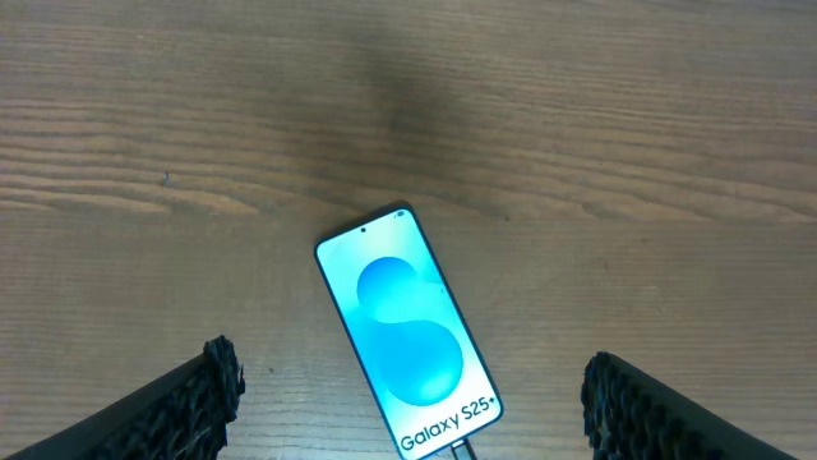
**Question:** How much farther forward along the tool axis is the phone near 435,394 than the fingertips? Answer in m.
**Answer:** 0.126 m forward.

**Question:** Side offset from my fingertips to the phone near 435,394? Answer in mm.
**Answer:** Maybe 17 mm right.

